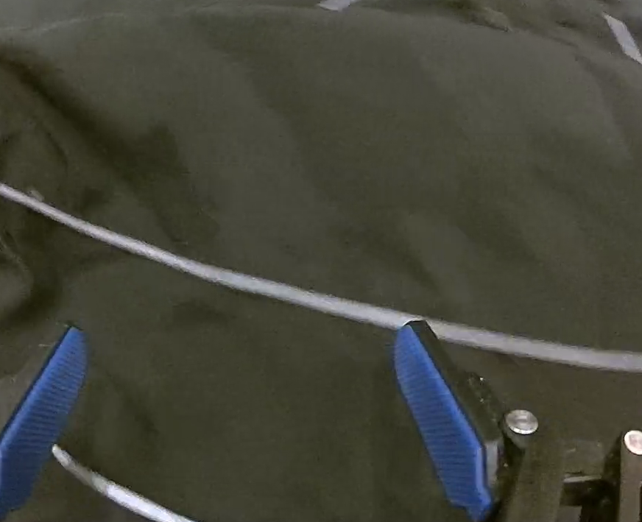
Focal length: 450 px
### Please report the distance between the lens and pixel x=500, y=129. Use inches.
That's 5.9 inches.

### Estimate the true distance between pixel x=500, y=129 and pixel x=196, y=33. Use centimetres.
11.4 centimetres

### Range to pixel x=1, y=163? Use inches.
The depth is 5.4 inches.

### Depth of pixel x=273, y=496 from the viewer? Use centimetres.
The depth is 11.7 centimetres.

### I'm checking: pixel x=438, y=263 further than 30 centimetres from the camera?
No

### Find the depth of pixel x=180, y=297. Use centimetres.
Its depth is about 14.1 centimetres.

